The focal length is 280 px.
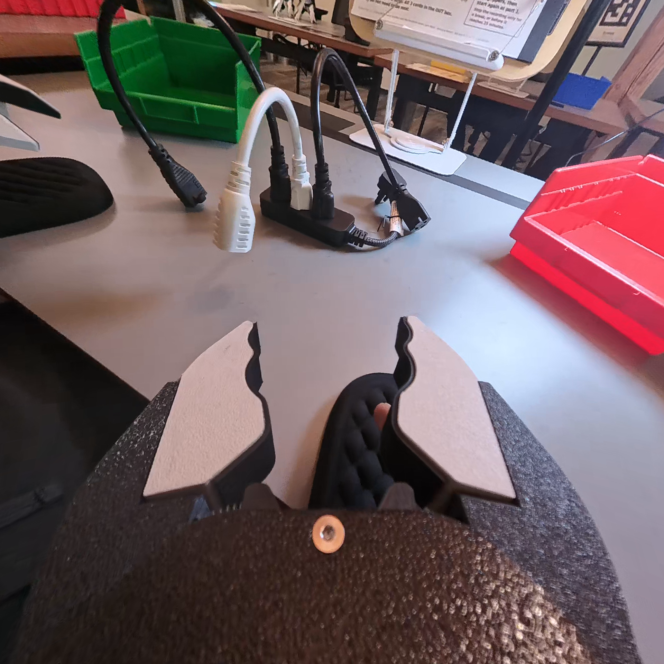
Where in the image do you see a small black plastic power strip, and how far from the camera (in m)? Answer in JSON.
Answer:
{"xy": [309, 219], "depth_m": 0.322}

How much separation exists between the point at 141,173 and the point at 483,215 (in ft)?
1.651

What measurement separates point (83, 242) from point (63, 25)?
0.720 metres

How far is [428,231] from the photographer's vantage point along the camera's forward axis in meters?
0.389

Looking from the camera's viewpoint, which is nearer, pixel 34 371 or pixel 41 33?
pixel 34 371

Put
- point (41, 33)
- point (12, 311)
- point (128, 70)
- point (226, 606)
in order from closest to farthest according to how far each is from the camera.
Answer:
point (226, 606), point (12, 311), point (128, 70), point (41, 33)

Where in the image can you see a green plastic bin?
(172, 93)

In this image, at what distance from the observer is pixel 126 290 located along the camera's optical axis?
24.9 cm

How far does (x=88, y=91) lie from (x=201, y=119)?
0.305 meters

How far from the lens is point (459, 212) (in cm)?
43.9

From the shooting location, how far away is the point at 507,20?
0.403 meters

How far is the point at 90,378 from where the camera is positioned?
0.653 ft

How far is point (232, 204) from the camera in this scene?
0.673 ft

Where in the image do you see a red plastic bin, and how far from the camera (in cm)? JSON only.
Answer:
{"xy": [603, 244], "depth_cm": 43.5}

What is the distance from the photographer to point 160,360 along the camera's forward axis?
0.212 meters

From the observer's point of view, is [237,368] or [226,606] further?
[237,368]

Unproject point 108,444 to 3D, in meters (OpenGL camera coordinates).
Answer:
(-0.140, -0.071, -0.175)

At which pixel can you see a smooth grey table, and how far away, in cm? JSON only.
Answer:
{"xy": [359, 298], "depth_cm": 28.5}

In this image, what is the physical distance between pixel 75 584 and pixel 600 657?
8.0 centimetres

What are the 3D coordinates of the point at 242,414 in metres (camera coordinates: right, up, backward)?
(-0.024, -0.022, -0.076)

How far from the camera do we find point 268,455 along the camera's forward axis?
7.5 cm

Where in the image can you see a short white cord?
[262,105]
